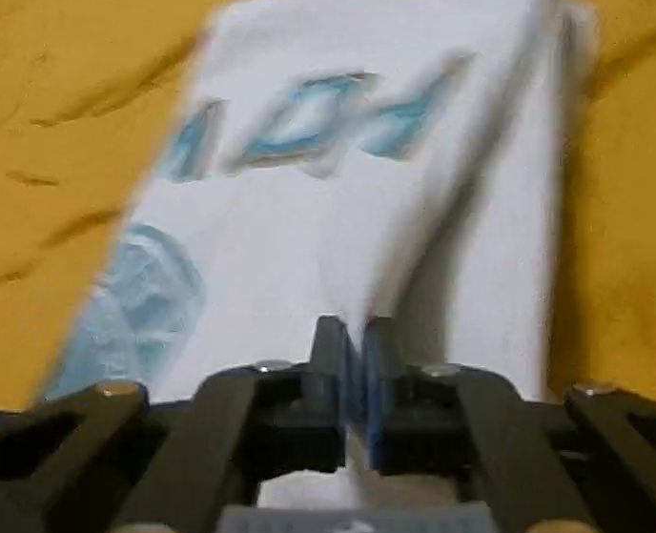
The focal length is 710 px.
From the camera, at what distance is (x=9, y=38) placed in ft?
2.722

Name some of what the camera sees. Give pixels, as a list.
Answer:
- white T-shirt (365, 135)

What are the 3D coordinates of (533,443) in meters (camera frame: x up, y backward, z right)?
(-0.021, -0.080, 0.024)

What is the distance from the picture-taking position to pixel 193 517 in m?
0.066

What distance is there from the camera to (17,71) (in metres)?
0.718

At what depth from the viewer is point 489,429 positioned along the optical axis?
85mm

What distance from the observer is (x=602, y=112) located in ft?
0.895

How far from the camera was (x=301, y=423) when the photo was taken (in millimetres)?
99

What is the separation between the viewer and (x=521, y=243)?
0.718ft

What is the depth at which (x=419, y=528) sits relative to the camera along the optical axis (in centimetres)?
6.6
